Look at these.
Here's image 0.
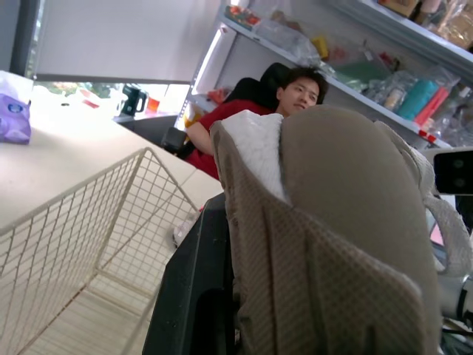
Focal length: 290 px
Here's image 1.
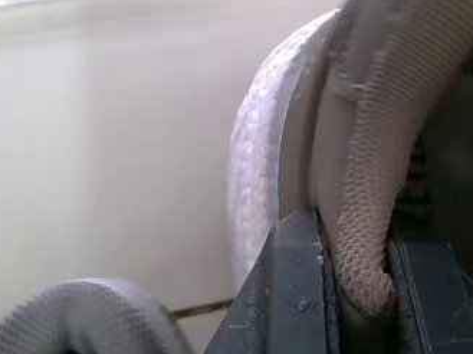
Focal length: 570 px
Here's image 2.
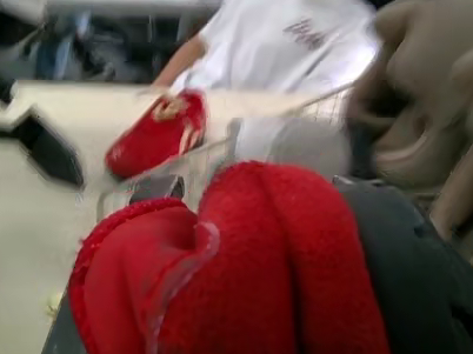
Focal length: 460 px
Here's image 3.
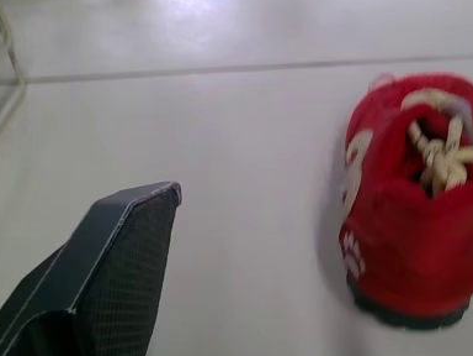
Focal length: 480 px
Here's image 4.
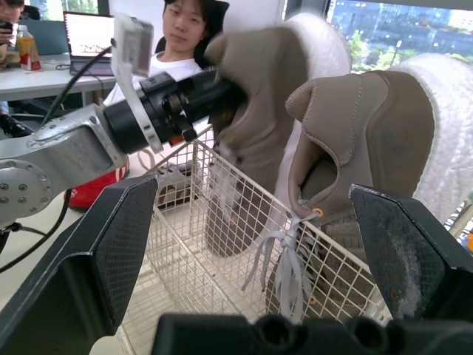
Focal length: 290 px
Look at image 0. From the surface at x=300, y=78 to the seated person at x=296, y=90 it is 4.5 centimeters.
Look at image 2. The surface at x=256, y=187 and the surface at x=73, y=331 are 3.2 centimeters apart.
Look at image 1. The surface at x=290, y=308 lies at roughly 6.6 centimeters from the camera.
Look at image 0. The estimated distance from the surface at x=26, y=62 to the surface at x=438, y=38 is 161.2 centimeters.
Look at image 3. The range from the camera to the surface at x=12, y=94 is 33.3 centimeters.
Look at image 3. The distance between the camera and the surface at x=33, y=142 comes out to 28.7 centimeters.
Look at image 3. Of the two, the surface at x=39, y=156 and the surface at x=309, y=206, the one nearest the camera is the surface at x=309, y=206.
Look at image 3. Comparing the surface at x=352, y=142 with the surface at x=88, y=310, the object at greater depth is the surface at x=352, y=142.
